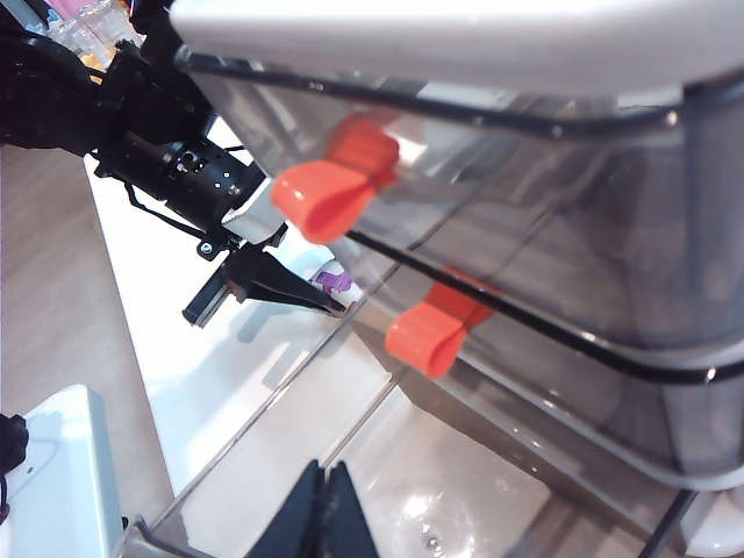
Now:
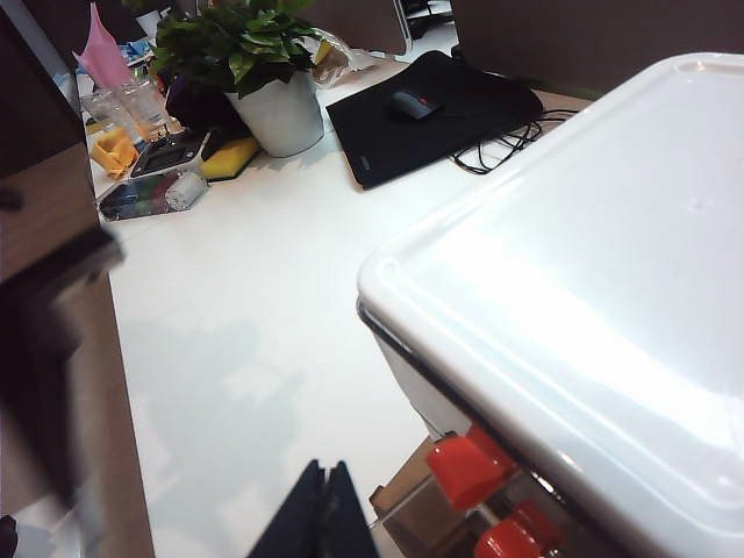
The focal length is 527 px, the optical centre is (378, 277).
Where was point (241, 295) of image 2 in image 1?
hidden
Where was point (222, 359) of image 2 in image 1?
hidden
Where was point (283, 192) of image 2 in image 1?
hidden
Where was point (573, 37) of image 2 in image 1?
out of view
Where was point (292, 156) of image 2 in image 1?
hidden
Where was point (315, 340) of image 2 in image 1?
hidden
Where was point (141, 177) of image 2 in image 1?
hidden
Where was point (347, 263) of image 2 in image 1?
hidden
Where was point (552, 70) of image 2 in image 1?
out of view
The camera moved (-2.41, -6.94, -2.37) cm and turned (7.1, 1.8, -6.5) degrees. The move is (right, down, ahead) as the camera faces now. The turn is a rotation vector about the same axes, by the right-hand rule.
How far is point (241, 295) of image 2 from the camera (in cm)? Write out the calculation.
In image 1: hidden, so can't triangulate
Estimated depth ~ 65.6 cm
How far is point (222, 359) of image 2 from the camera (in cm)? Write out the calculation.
In image 1: hidden, so can't triangulate
Estimated depth ~ 56.9 cm
